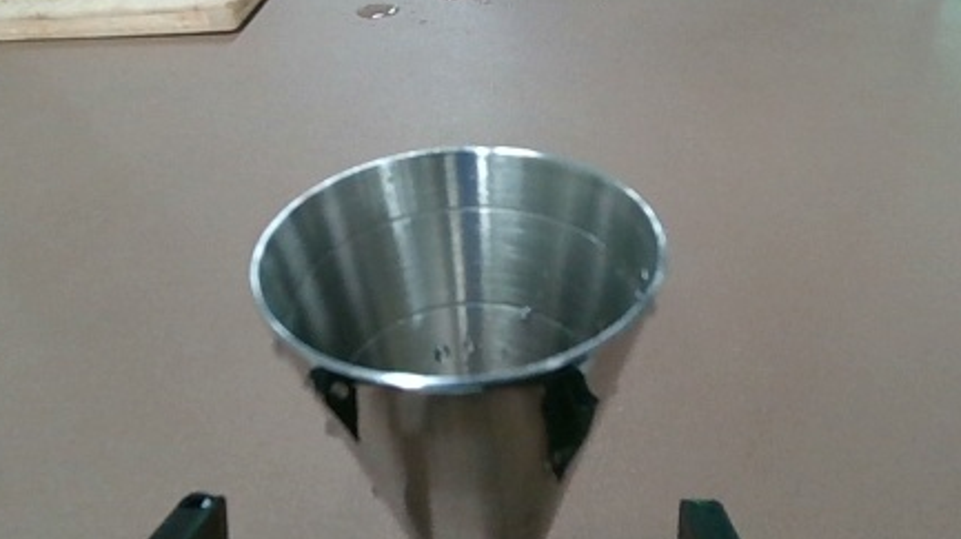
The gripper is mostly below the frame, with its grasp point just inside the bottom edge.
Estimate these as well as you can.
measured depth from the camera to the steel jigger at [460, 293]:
12 cm
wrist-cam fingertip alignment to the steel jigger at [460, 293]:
right 0 cm / up 5 cm
